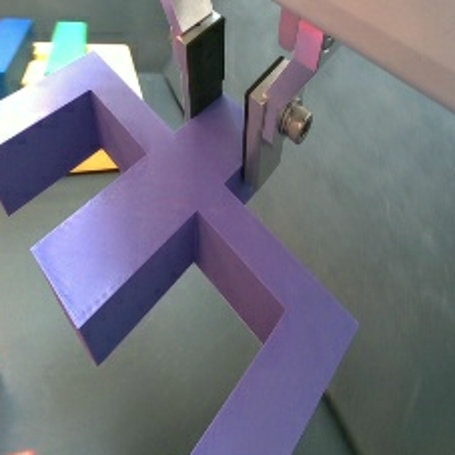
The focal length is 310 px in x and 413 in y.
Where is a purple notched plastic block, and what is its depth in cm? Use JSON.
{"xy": [175, 203], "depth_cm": 12.5}
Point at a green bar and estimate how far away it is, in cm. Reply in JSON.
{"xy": [69, 39], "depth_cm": 39.7}
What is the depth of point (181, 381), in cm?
19.9
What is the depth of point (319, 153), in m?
0.27
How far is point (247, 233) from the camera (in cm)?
12.0
